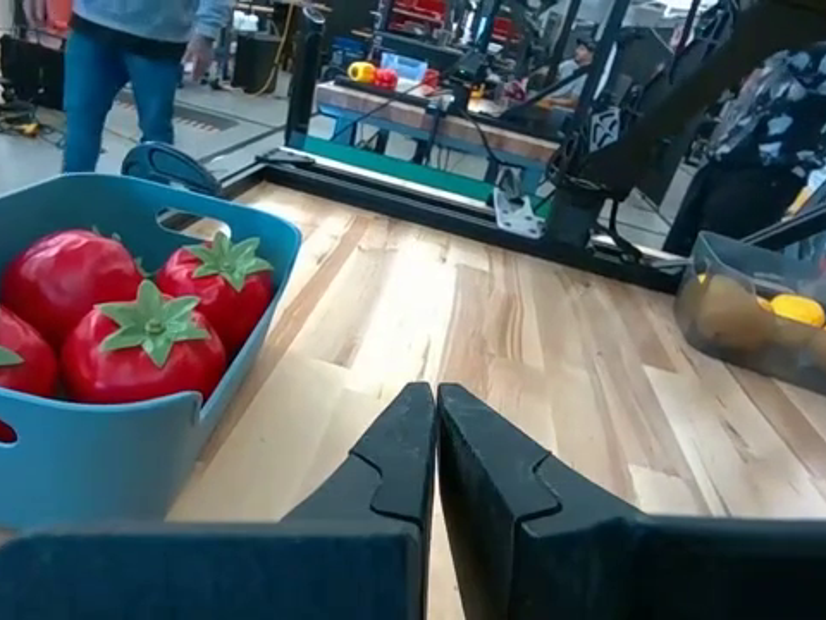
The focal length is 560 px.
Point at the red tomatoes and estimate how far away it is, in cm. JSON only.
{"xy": [143, 336], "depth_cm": 23.0}
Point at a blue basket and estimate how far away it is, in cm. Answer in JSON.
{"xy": [92, 465], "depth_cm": 17.8}
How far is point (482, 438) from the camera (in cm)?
7.9
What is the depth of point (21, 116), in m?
3.593
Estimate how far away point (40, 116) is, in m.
3.710
